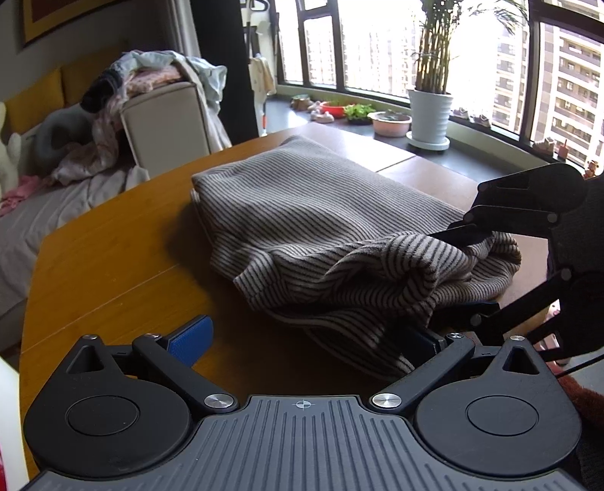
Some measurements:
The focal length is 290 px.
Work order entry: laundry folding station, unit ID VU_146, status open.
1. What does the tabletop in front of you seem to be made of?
Wood, or a wood-look finish
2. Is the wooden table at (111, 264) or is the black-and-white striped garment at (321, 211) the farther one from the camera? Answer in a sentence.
Of the wooden table at (111, 264) and the black-and-white striped garment at (321, 211), the one sitting further away is the wooden table.
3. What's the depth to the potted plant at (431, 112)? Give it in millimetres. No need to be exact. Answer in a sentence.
The potted plant at (431, 112) lies at roughly 1571 mm from the camera.
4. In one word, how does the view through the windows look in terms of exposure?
Overexposed
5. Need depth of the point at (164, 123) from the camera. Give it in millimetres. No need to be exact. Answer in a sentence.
Relative to the camera, the point at (164, 123) sits at a depth of 718 mm.
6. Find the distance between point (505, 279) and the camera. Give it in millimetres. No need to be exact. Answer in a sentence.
Along the camera's viewing axis, point (505, 279) is 186 mm out.
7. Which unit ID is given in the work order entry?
VU_146
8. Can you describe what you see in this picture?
A dark gripper is in front of a wooden table with a folded striped garment on it, while another black gripper reaches in from the right in a room with large windows.
